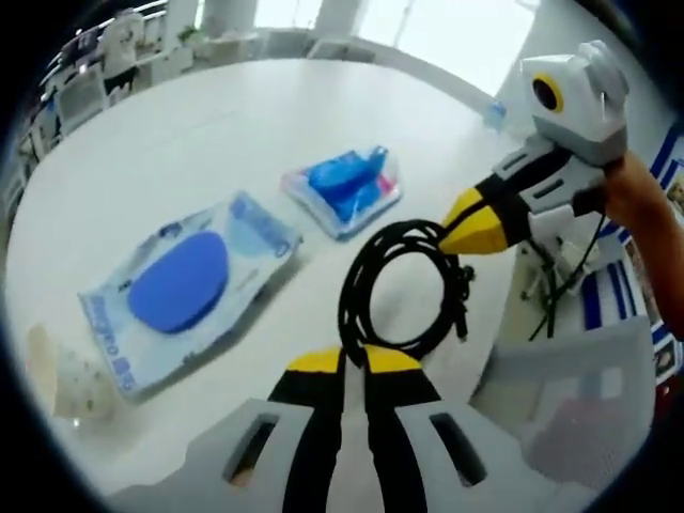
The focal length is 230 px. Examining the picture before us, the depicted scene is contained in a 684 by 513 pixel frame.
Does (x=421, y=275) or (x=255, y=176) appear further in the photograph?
(x=255, y=176)

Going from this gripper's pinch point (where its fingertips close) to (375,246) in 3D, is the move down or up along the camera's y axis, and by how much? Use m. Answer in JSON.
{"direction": "up", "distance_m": 0.053}

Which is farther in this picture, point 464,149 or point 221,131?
point 464,149

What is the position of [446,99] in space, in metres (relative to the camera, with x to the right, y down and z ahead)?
(0.553, -0.872, 1.016)

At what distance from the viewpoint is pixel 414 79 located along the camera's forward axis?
1.201m

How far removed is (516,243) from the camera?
0.114 m

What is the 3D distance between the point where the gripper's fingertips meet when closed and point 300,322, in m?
0.062

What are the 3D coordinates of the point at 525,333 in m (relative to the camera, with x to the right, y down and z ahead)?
(1.304, 0.622, 1.238)

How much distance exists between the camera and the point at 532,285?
147.0 centimetres

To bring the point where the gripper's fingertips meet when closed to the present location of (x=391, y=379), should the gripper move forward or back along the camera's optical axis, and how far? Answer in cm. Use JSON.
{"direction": "back", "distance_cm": 5.1}

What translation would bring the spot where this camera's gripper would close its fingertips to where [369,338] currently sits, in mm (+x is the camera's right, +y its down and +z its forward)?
(14, 6, 13)

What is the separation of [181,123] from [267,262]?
0.384 metres

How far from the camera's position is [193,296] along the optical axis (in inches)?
5.69

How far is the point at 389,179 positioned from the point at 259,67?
2.580ft

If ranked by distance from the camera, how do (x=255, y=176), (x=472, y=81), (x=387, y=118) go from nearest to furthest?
(x=255, y=176) → (x=387, y=118) → (x=472, y=81)

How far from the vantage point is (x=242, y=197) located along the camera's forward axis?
7.99 inches

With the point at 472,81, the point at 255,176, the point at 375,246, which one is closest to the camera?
the point at 375,246

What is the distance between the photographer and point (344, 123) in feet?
1.309

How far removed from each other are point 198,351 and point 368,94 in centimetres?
73.8

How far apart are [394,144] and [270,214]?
12.19 inches

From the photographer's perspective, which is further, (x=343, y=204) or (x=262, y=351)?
(x=343, y=204)

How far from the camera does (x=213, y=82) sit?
45.2 centimetres

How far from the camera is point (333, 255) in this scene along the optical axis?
0.217 meters

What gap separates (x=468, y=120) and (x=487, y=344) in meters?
1.046

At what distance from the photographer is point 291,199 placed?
24.5 cm

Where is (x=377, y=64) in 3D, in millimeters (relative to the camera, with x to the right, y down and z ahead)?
(295, -2021, 1843)

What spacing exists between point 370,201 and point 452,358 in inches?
7.63
